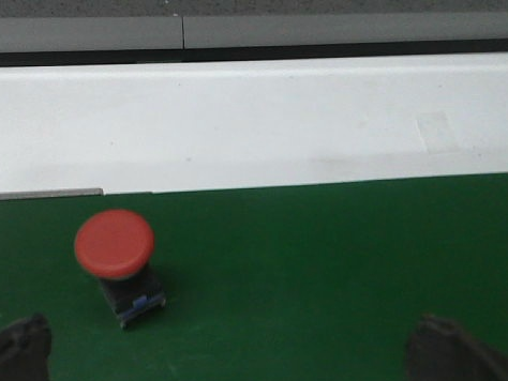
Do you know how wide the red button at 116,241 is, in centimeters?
3.8 cm
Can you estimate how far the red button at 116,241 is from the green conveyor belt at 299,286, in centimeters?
12.4 cm
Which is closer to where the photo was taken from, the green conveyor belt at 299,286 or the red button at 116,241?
The red button
